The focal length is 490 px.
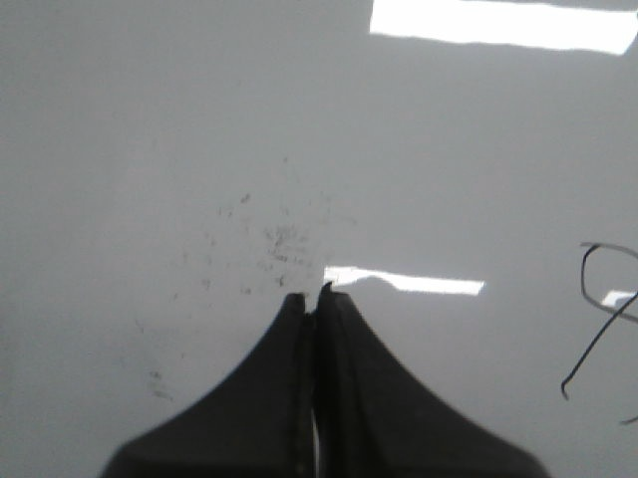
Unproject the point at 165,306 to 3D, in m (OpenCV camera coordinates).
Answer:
(-0.104, 0.060, 0.331)

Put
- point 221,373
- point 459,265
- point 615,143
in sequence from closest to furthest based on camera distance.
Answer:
point 221,373
point 459,265
point 615,143

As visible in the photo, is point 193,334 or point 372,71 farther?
point 372,71

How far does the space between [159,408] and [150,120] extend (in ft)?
0.646

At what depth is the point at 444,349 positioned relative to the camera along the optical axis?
0.336 m

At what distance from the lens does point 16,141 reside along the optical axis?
1.126 feet

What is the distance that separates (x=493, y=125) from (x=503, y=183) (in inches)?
1.76

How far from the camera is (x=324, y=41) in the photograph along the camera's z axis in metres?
0.371

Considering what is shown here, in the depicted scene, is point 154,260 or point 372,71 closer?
point 154,260

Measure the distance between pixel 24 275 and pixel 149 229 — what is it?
85mm

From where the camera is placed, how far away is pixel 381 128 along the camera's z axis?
0.363 metres

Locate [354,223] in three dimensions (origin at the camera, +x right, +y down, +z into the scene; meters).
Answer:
(0.025, 0.005, 0.349)

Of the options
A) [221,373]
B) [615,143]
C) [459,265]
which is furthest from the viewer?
[615,143]

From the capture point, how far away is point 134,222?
340 millimetres

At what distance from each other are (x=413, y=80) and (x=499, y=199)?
0.362ft

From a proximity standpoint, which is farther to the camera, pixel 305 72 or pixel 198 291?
pixel 305 72

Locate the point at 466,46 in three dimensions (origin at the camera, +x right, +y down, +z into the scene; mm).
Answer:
(112, -131, 378)

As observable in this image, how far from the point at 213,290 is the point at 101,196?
102 mm

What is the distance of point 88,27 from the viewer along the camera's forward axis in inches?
14.11

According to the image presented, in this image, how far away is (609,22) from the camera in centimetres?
38.6

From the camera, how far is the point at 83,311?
1.074ft

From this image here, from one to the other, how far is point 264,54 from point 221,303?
0.606 ft

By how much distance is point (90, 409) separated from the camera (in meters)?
0.316
